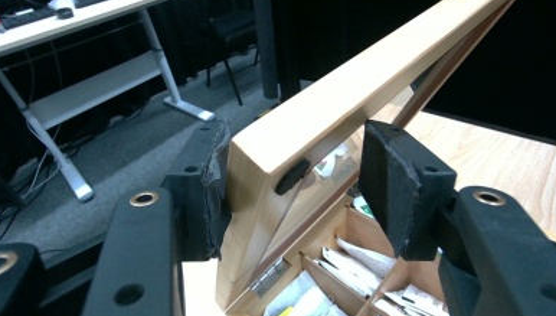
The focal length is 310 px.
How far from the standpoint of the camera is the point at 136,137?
1857 millimetres

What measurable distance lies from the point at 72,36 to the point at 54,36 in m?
0.50

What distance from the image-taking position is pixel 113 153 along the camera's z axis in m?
1.76

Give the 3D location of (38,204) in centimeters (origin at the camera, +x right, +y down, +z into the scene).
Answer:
(-117.9, 22.7, 150.9)

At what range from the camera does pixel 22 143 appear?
1.69m

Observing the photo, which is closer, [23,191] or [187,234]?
[187,234]

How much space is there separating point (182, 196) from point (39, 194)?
6.281 ft

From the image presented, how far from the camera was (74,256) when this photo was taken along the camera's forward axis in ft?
0.21

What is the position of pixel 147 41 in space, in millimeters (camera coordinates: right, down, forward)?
(-786, -705, 1851)

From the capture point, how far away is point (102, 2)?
54.81 inches

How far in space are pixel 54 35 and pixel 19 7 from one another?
523 millimetres

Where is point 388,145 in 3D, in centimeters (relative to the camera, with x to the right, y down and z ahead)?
(3.2, -0.4, 9.2)

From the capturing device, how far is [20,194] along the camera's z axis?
61.86 inches

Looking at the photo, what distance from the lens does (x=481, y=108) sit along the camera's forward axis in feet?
3.00

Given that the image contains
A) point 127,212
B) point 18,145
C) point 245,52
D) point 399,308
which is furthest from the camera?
point 245,52

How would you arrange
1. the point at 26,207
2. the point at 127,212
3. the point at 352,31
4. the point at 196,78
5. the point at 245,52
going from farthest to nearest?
the point at 245,52
the point at 196,78
the point at 26,207
the point at 352,31
the point at 127,212

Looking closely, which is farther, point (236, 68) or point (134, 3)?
point (236, 68)

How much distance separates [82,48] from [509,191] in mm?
1935

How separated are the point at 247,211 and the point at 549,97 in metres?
1.02

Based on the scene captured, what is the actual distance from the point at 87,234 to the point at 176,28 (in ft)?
4.65

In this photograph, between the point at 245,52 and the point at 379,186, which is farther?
the point at 245,52

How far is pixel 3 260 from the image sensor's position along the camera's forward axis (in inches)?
2.21

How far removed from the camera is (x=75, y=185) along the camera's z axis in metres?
1.53
